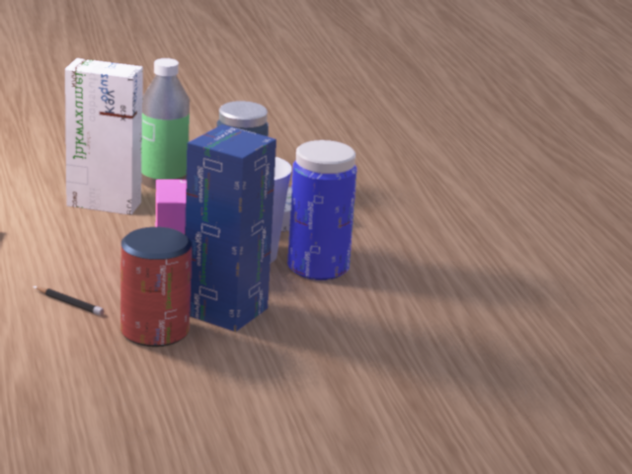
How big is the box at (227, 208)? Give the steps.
Real size ≈ 21.8 cm
Edge pixels: (222, 327), (232, 127)
Apparent size = √((232 − 222)² + (327 − 127)²) = 200 px
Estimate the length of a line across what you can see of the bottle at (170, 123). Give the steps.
Real size ≈ 5.9 cm
Edge pixels: (142, 123), (188, 124)
Apparent size = √((188 − 142)² + (124 − 123)²) = 46 px
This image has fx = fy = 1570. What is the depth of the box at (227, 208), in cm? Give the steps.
Distance = focal length × real size / apparent size = 1570 × 21.8 / 200 = 171.1 cm
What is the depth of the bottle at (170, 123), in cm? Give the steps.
Distance = focal length × real size / apparent size = 1570 × 5.9 / 46 = 201.4 cm
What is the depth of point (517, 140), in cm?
226.7
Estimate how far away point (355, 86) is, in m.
2.435
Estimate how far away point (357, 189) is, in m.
2.073
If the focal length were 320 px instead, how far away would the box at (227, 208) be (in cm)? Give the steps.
Distance = focal length × real size / apparent size = 320 × 21.8 / 200 = 34.9 cm
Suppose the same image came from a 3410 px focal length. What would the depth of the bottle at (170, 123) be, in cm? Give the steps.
Distance = focal length × real size / apparent size = 3410 × 5.9 / 46 = 437.4 cm
